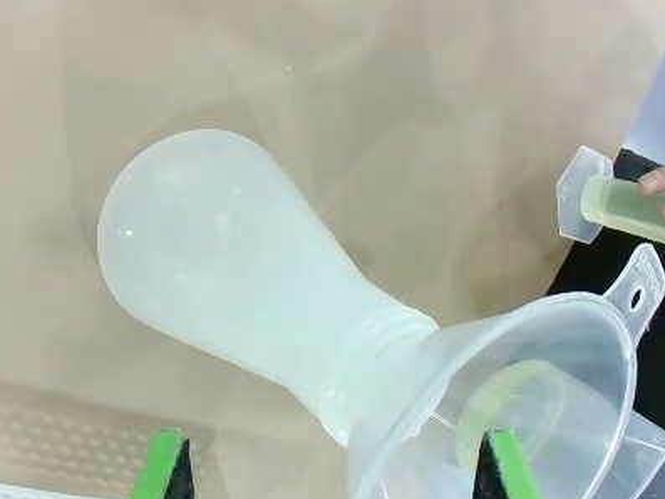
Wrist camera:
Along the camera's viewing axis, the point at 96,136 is 263 millimetres out.
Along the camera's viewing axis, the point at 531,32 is 400 millimetres out.
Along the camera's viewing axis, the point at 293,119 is 320 millimetres out.
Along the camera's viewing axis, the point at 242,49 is 290 millimetres out.
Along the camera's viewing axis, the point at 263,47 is 296 millimetres out.
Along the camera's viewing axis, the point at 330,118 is 333 millimetres out.
